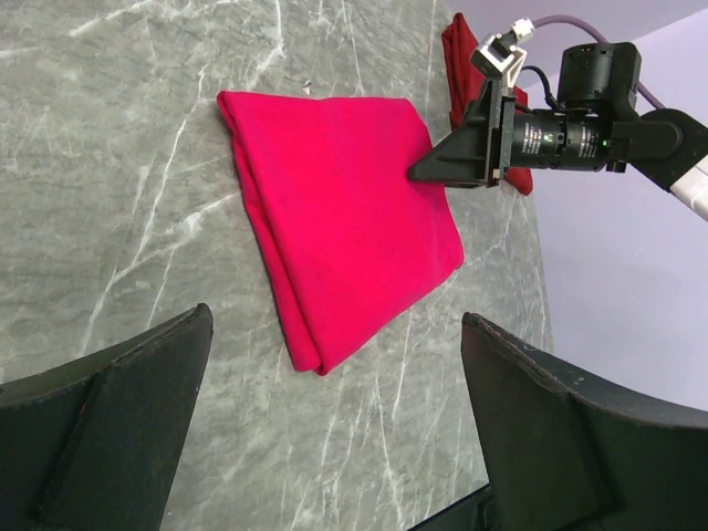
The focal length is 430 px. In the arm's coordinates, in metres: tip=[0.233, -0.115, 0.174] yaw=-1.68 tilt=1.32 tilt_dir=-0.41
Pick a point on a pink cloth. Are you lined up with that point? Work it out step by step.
Pink cloth: at (357, 240)
Going straight down, the gripper lands at: (134, 351)
Offset right in the image ≈ 0.162 m
Offset up in the image ≈ 0.109 m
Image right, in the arm's axes = (cos(yaw), sin(yaw)) = (cos(-1.68), sin(-1.68)) = (-0.109, -0.994)
Image up, in the arm's axes = (-sin(yaw), cos(yaw)) = (0.994, -0.109)
Move = offset right × image right + offset up × image up = 0.162 × (-0.109, -0.994) + 0.109 × (0.994, -0.109) = (0.091, -0.173) m
Goal = tip + move = (0.233, -0.115) + (0.091, -0.173) = (0.324, -0.288) m
Distance to move = √(0.091² + (-0.173)²) = 0.195 m
Lined up (within 0.02 m)? 0.195 ≥ 0.02, so no
